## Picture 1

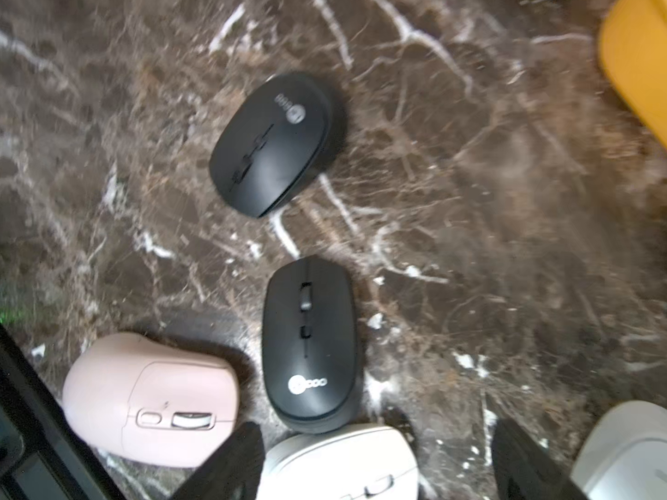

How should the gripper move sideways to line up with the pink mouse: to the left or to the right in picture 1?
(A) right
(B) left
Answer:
B
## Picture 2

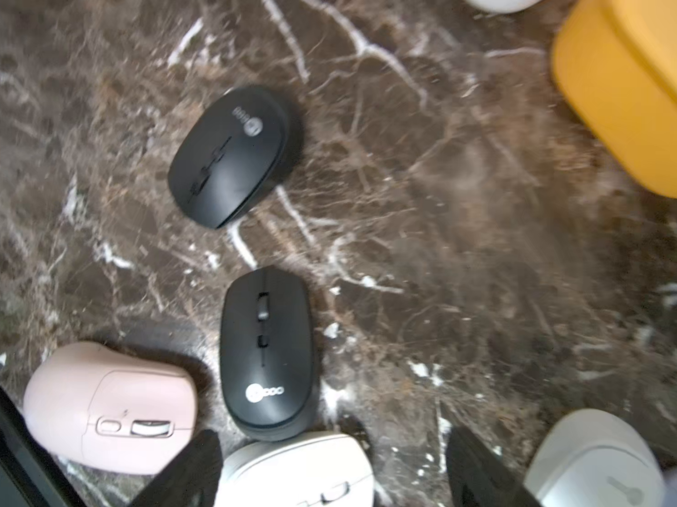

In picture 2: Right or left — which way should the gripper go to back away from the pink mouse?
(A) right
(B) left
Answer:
A
